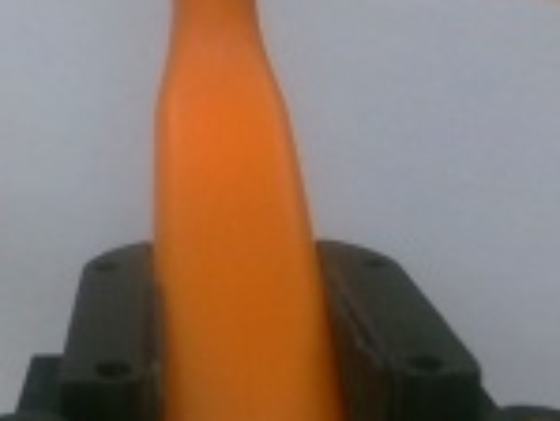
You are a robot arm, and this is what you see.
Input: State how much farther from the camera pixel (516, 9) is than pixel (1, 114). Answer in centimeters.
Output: 9.1 cm
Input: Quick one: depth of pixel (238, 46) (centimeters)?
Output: 14.7 cm
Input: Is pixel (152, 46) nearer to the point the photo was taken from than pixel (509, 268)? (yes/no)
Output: no
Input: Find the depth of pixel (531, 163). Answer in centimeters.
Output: 26.5 cm
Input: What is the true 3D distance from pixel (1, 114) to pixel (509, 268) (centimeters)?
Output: 15.4 cm
